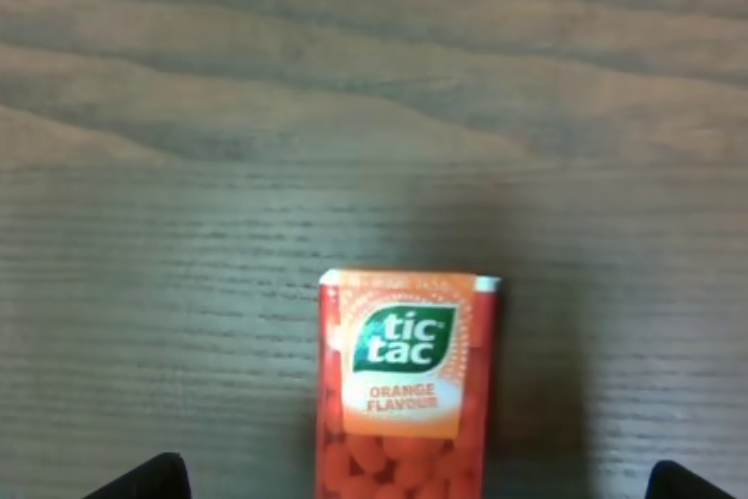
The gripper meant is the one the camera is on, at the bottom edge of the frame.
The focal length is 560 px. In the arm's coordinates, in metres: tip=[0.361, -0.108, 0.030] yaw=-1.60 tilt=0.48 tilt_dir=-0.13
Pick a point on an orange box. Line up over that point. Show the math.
Orange box: pixel (406, 417)
Where the gripper would land: (408, 459)
Offset right in the image ≈ 0.000 m
Offset up in the image ≈ 0.009 m
Image right, in the arm's axes = (cos(yaw), sin(yaw)) = (cos(-1.60), sin(-1.60)) = (-0.029, -1.000)
Image up, in the arm's axes = (-sin(yaw), cos(yaw)) = (1.000, -0.029)
Move = offset right · image right + offset up · image up = 0.000 · (-0.029, -1.000) + 0.009 · (1.000, -0.029) = (0.009, 0.000) m
Goal = tip + move = (0.361, -0.108) + (0.009, 0.000) = (0.370, -0.108) m
Distance to move = √(0.009² + 0.000²) = 0.009 m
Lined up to begin with (within 0.02 m)? 0.009 < 0.02, so yes
